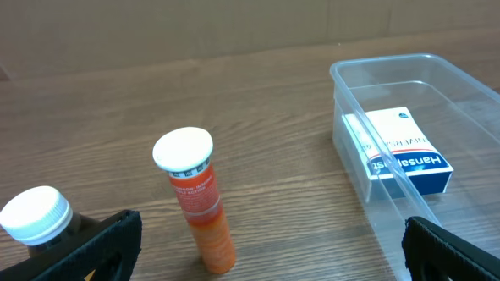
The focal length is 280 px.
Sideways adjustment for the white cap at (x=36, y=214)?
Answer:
Left: 135 millimeters.
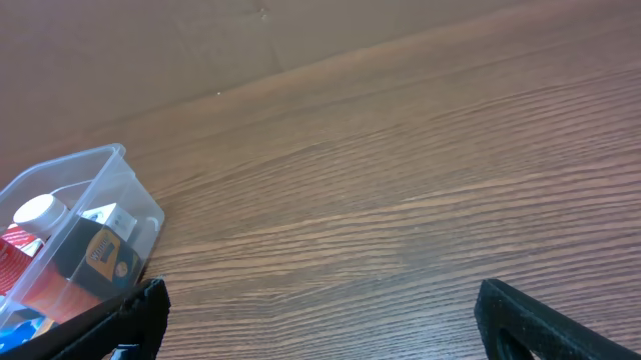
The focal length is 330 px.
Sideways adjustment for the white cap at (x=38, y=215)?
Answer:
Left: 216 millimeters.
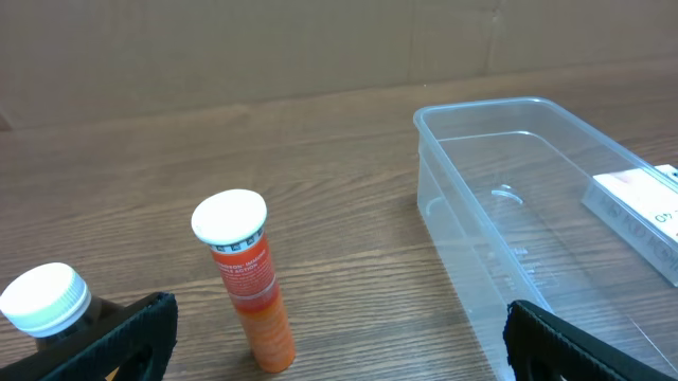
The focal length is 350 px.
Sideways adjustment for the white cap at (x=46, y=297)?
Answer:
Left: 136 millimeters.
